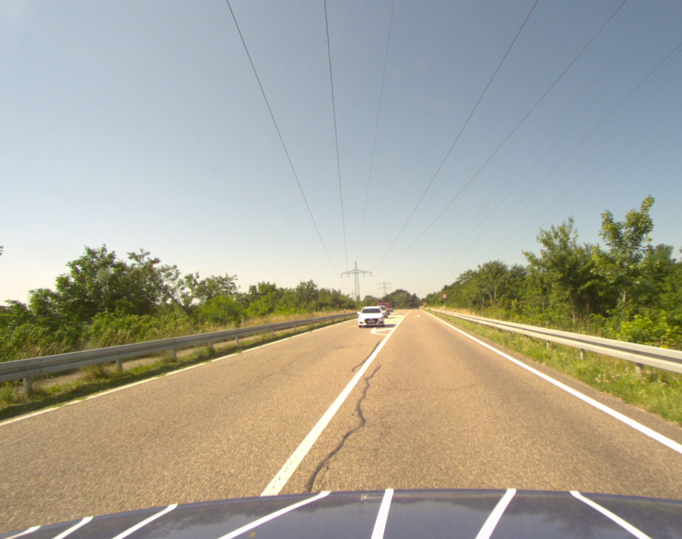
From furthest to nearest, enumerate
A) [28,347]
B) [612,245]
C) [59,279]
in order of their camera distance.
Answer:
[59,279] > [612,245] > [28,347]

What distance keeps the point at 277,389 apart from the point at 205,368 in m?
3.94

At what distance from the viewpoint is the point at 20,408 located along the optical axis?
667 centimetres

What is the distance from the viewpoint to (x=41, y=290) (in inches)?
870

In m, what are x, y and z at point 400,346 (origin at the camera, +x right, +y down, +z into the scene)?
(2.43, 3.09, 14.05)

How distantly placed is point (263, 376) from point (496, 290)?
35.9 m

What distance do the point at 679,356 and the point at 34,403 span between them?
544 inches

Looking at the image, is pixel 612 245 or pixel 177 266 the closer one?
pixel 612 245

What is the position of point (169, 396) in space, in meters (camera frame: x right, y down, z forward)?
(-3.25, 2.50, 7.30)

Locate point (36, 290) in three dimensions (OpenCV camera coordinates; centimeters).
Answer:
(-1614, 134, 2198)

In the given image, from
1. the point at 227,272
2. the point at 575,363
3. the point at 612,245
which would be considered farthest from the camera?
the point at 227,272

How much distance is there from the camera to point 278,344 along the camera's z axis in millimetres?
16352

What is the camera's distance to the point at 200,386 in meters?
8.11

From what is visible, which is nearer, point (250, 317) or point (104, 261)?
point (104, 261)

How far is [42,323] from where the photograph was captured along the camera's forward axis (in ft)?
73.8

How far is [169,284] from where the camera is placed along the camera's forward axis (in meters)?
30.0

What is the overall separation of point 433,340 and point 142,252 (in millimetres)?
22737

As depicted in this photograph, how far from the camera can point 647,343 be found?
9.46 meters

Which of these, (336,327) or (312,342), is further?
(336,327)

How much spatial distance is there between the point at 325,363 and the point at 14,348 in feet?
27.6

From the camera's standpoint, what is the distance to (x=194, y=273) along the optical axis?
3779 cm

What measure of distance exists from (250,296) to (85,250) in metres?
22.1

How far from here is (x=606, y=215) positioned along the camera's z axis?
14.0m
